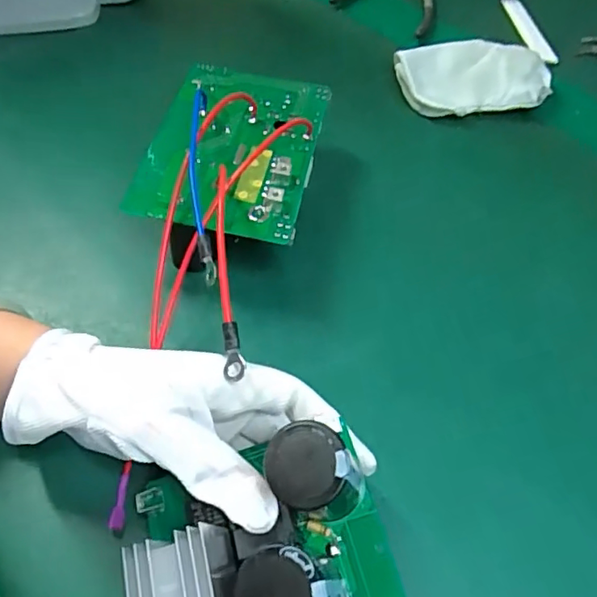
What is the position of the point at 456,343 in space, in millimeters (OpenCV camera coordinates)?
(103, 29, 367)

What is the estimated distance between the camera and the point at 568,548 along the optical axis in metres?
0.305

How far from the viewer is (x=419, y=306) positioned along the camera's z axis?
37.7cm

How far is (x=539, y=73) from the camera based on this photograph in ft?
1.622

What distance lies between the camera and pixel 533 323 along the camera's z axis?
0.380 m

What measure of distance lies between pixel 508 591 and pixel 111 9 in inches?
23.53

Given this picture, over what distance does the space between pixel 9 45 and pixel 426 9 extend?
43.1cm

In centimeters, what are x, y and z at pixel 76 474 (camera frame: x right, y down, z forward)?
(-12.2, 9.6, 29.9)

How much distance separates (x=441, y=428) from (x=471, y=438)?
18 mm

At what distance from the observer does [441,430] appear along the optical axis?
335mm

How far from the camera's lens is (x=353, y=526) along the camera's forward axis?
25.9 cm

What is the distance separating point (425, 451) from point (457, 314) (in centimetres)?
9.9

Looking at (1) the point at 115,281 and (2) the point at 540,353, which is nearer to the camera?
(2) the point at 540,353

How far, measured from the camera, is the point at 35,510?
0.962ft

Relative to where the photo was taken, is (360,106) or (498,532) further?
(360,106)

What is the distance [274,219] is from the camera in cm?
34.4

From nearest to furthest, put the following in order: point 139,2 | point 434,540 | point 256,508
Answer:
point 256,508
point 434,540
point 139,2

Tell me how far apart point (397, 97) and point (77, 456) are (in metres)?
0.401

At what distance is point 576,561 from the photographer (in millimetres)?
302

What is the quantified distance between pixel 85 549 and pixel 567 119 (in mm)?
498

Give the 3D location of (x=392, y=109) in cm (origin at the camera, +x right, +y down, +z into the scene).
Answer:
(8.4, -17.0, 49.4)

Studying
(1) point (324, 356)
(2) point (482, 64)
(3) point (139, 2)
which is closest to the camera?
(1) point (324, 356)

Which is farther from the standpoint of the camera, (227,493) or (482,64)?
(482,64)
